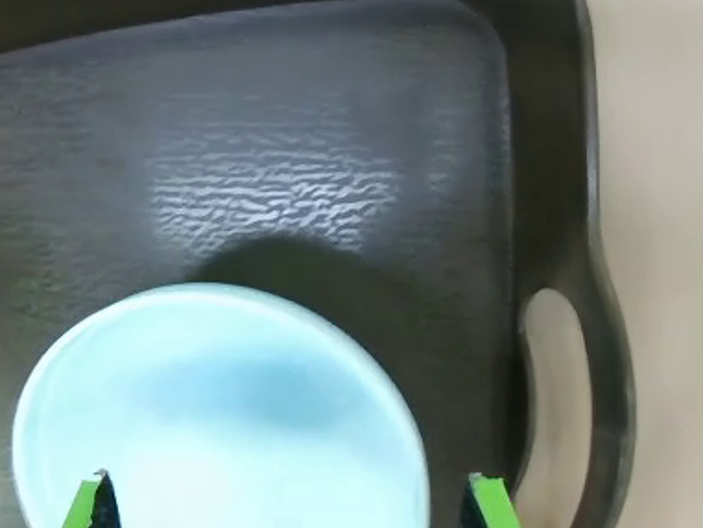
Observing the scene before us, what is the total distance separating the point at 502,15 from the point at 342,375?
106 mm

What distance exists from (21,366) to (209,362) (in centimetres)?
11.1

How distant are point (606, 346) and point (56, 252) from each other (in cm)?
17.2

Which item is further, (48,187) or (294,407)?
(48,187)

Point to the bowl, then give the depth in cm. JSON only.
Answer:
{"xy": [216, 469], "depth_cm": 15.8}

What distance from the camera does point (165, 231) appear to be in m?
0.203

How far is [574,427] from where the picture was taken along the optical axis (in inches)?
7.98

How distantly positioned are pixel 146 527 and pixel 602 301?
0.133 meters

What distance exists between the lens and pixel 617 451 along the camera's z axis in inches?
6.42

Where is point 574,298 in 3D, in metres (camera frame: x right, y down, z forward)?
(0.059, 0.008, 0.171)

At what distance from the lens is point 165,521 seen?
0.536 feet

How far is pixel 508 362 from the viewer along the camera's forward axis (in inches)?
7.83

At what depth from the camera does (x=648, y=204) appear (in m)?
0.185

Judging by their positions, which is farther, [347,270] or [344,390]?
[347,270]

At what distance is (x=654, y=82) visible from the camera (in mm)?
178

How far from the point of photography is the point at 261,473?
0.157 metres

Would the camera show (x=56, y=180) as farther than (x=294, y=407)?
Yes

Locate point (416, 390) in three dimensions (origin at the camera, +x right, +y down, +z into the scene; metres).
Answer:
(0.020, 0.039, 0.204)
